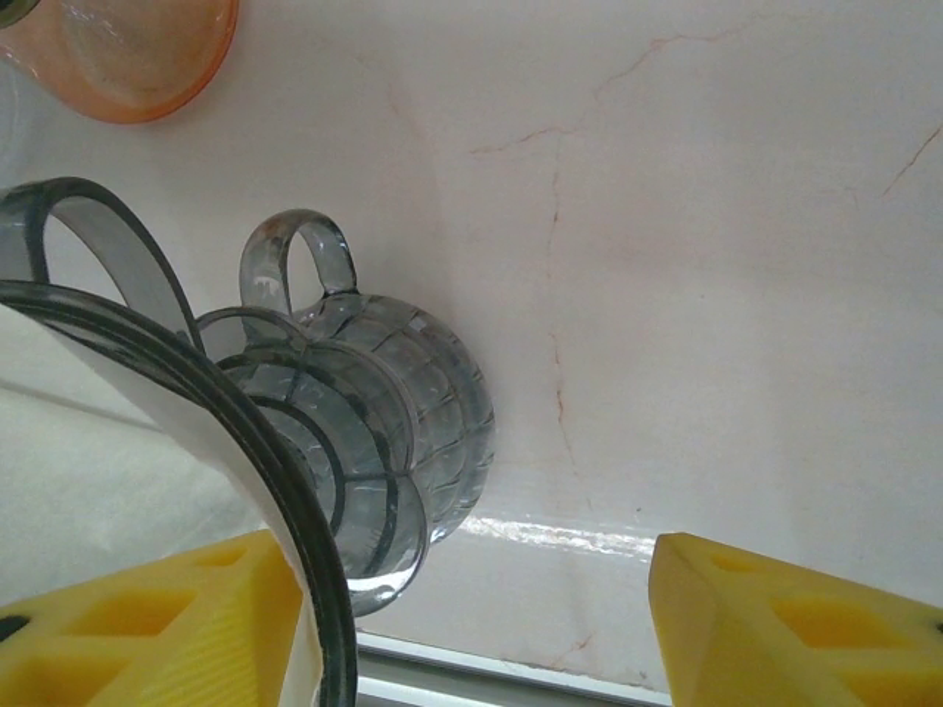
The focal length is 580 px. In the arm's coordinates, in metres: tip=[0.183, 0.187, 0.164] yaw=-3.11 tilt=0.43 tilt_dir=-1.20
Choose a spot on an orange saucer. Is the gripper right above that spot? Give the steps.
Orange saucer: at (133, 59)
Going straight down, the gripper lands at: (530, 410)
Gap right in the picture ≈ -0.175 m
Gap up in the picture ≈ 0.154 m
Picture right, in the arm's axes = (cos(yaw), sin(yaw)) = (cos(-3.11), sin(-3.11)) = (-1.000, -0.032)
Picture up, in the arm's axes = (-sin(yaw), cos(yaw)) = (0.032, -1.000)
Move = gap right × picture right + gap up × picture up = -0.175 × (-1.000, -0.032) + 0.154 × (0.032, -1.000) = (0.180, -0.148) m
Goal = tip + move = (0.183, 0.187) + (0.180, -0.148) = (0.363, 0.039) m
Length of the move = √(0.180² + (-0.148)²) = 0.233 m
Lined up (within 0.02 m)? 0.233 ≥ 0.02, so no
